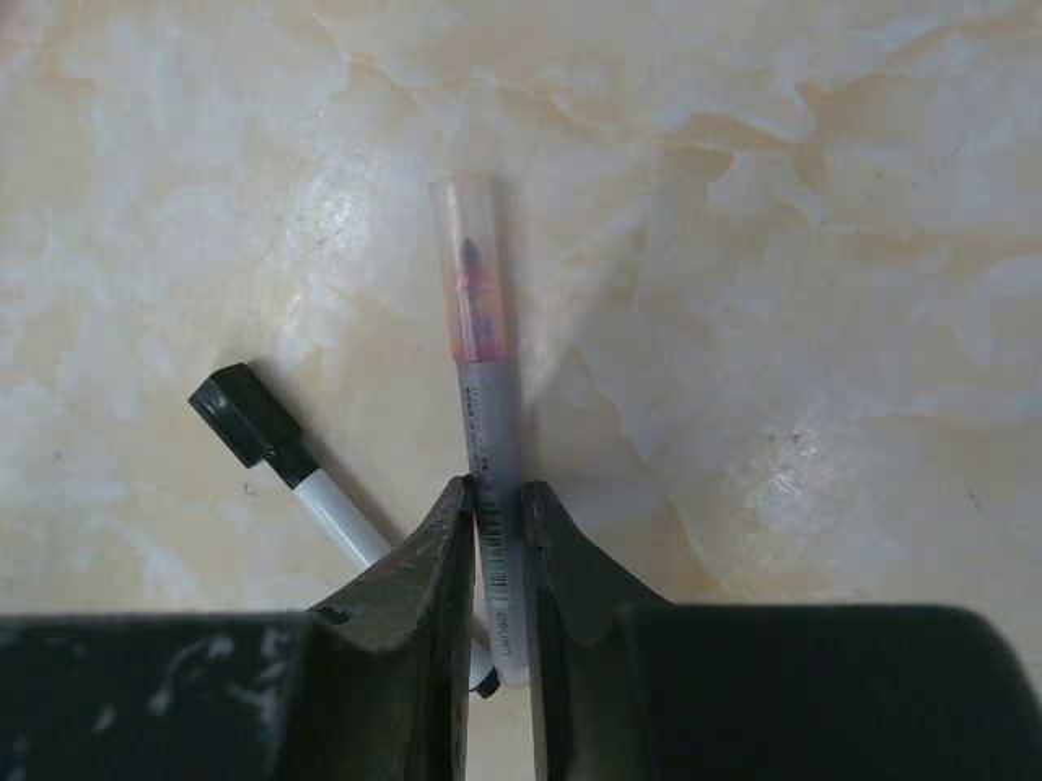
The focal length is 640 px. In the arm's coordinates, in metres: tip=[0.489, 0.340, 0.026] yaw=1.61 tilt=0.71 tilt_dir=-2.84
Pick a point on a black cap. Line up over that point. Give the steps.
Black cap: pixel (233, 399)
Going straight down, the gripper lands at: (504, 482)
Gap right in the picture ≈ -0.064 m
Gap up in the picture ≈ 0.018 m
Picture right, in the arm's axes = (cos(yaw), sin(yaw)) = (cos(1.61), sin(1.61)) = (-0.039, 0.999)
Picture up, in the arm's axes = (-sin(yaw), cos(yaw)) = (-0.999, -0.039)
Move = gap right × picture right + gap up × picture up = -0.064 × (-0.039, 0.999) + 0.018 × (-0.999, -0.039) = (-0.015, -0.065) m
Target = tip + move = (0.489, 0.340) + (-0.015, -0.065) = (0.474, 0.275) m
Length of the move = √((-0.015)² + (-0.065)²) = 0.067 m
Lined up before the move (within 0.02 m)? 0.067 ≥ 0.02, so no
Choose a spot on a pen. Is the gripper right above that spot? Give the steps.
Pen: pixel (461, 199)
Going straight down, the gripper lands at: (504, 482)
Gap right in the picture ≈ -0.009 m
Gap up in the picture ≈ 0.063 m
Picture right, in the arm's axes = (cos(yaw), sin(yaw)) = (cos(1.61), sin(1.61)) = (-0.039, 0.999)
Picture up, in the arm's axes = (-sin(yaw), cos(yaw)) = (-0.999, -0.039)
Move = gap right × picture right + gap up × picture up = -0.009 × (-0.039, 0.999) + 0.063 × (-0.999, -0.039) = (-0.063, -0.011) m
Target = tip + move = (0.489, 0.340) + (-0.063, -0.011) = (0.426, 0.329) m
Length of the move = √((-0.063)² + (-0.011)²) = 0.064 m
Lined up (within 0.02 m)? 0.064 ≥ 0.02, so no
